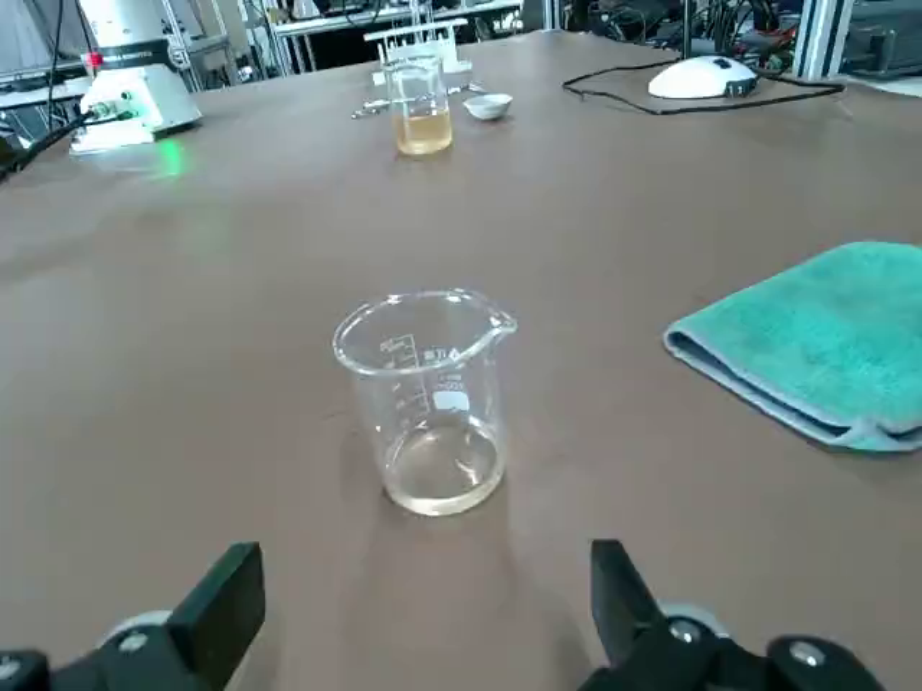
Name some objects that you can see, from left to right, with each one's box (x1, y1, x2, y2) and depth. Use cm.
- black cable: [0, 112, 131, 183]; 92.8 cm
- clear glass beaker: [333, 289, 517, 515]; 24.1 cm
- clear glass beaker: [383, 56, 452, 155]; 64.5 cm
- small white dish: [464, 94, 513, 121]; 76.4 cm
- black cable: [562, 60, 846, 115]; 67.3 cm
- white computer mouse: [648, 56, 758, 99]; 73.3 cm
- green cloth: [664, 242, 922, 451]; 25.6 cm

